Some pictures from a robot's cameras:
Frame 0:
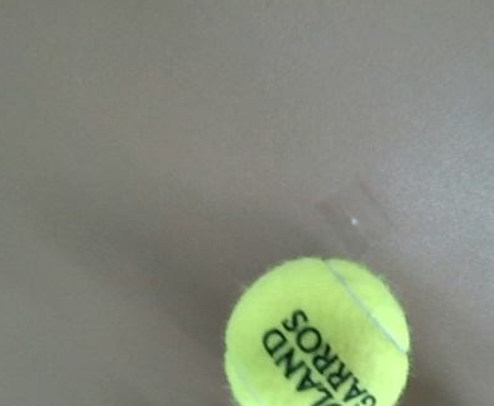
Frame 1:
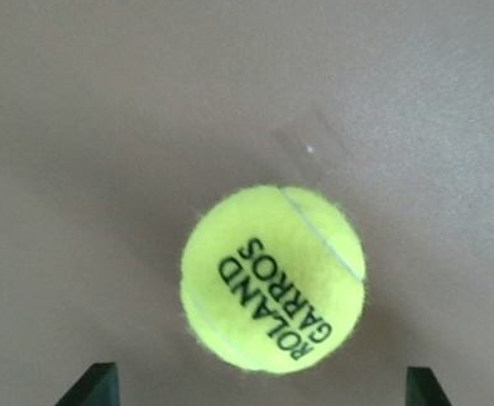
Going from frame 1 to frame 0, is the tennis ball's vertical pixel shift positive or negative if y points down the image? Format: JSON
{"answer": "positive"}
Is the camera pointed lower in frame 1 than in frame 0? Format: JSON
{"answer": "yes"}
